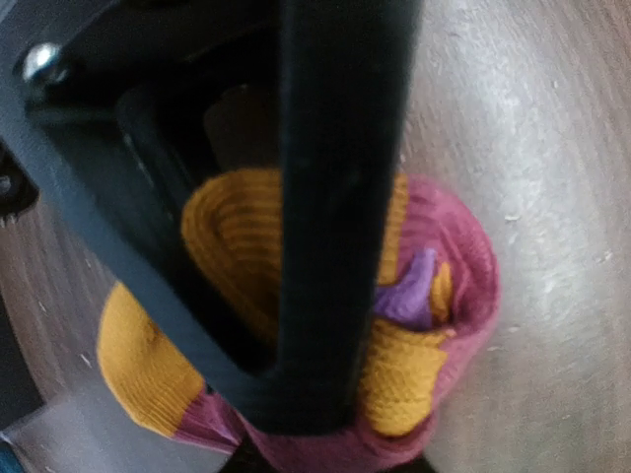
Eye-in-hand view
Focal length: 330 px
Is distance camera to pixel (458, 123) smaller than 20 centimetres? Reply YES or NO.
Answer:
YES
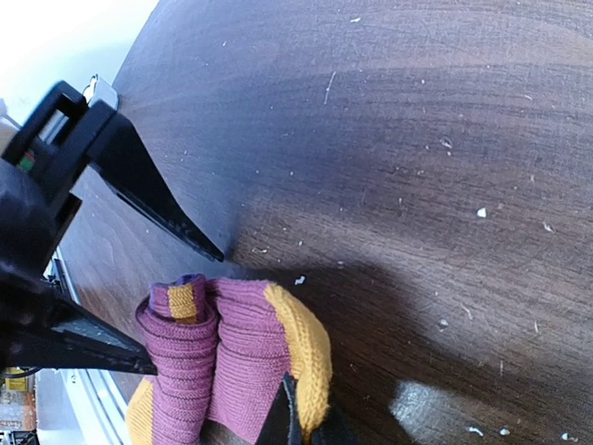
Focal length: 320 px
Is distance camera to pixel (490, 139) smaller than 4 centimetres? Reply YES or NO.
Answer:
NO
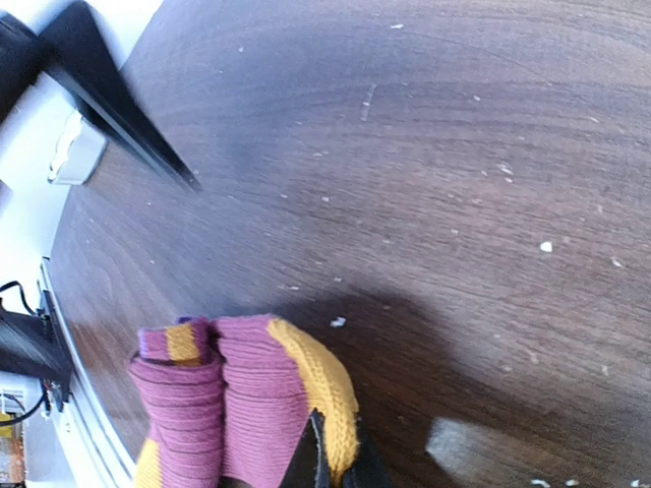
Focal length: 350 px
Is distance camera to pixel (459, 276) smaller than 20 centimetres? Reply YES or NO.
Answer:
YES
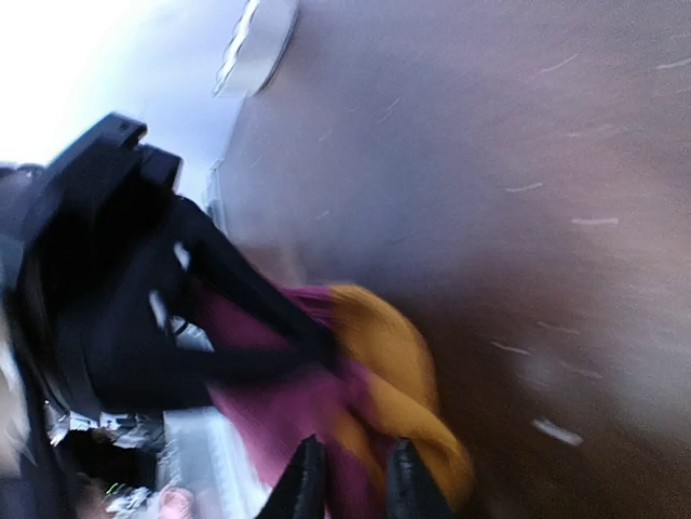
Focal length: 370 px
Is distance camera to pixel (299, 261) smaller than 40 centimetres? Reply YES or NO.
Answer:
YES
